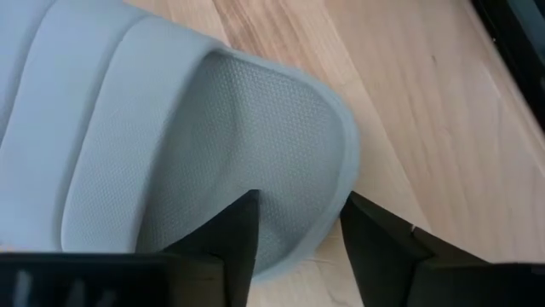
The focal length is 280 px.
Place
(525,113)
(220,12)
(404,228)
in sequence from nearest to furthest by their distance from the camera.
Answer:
(404,228)
(525,113)
(220,12)

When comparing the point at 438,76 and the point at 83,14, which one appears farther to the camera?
the point at 438,76

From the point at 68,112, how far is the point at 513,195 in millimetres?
158

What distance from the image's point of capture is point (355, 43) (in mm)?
120

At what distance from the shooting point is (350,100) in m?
0.119

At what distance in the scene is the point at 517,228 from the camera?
0.101m

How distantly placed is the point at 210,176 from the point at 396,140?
7.8 cm

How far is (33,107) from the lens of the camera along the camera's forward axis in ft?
0.287

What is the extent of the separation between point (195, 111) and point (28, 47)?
5.5 centimetres

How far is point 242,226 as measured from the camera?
74 mm

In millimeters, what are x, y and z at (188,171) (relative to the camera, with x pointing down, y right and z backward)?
(6, -34, -109)

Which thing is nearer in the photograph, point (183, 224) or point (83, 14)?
point (83, 14)

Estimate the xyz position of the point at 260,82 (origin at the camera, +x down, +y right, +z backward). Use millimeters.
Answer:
(-29, -6, -106)

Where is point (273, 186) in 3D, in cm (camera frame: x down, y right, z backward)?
(1.2, 0.0, -10.9)

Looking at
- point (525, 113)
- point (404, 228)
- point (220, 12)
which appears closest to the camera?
point (404, 228)

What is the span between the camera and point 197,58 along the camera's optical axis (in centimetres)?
8.8

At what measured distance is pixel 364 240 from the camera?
0.266ft

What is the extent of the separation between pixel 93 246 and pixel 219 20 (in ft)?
0.371

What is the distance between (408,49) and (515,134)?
52 mm

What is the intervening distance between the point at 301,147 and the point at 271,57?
0.050 m

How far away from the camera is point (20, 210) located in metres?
0.089

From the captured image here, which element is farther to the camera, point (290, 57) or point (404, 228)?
point (290, 57)

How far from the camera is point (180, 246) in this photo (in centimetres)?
6.5
